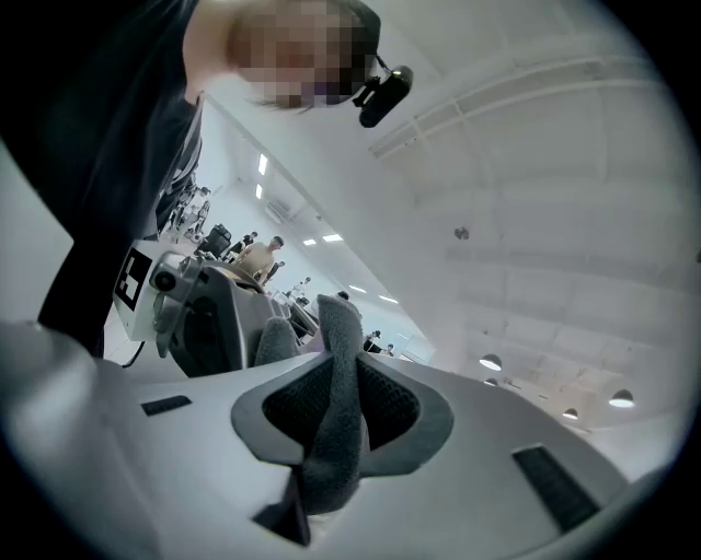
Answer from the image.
Operator: What's the camera depth reading for pixel <348, 222>? A rough figure will do.
Robot: 8 ft.
Operator: Find the depth of pixel <284, 283>. A rough figure will do.
Robot: 22 ft.
Operator: I need to know if pixel <296, 185> is closer than 10 ft to the camera.
Robot: Yes.
Operator: Camera-to-pixel <482, 235> range? A rough figure will do.
Robot: 8 ft.
Operator: Where along the depth axis is pixel <461, 225>, counting from the camera? A rough figure will do.
Robot: 8 ft.
